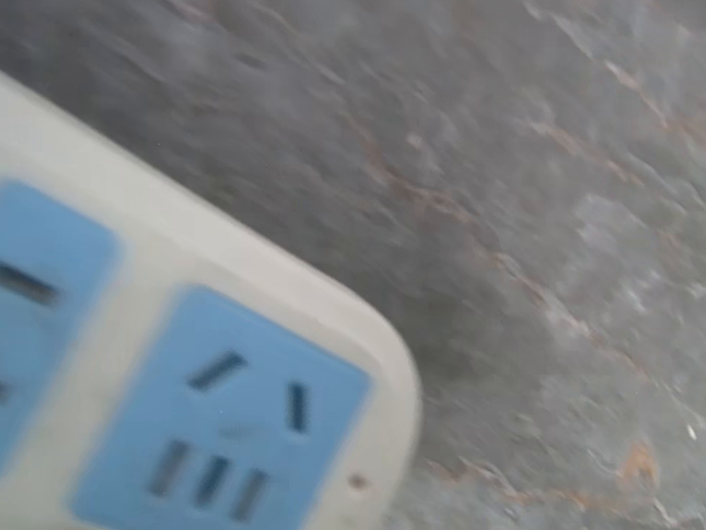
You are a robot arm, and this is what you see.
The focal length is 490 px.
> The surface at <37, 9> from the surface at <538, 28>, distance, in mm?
roughly 104 mm
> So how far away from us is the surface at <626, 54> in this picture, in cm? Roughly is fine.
About 13 cm.
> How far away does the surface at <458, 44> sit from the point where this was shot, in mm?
I'd say 111 mm.
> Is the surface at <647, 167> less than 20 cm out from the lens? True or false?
true
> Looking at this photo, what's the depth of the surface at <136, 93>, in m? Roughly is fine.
That's 0.09 m.
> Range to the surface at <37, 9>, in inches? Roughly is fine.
The camera is 3 in from the surface at <37, 9>.
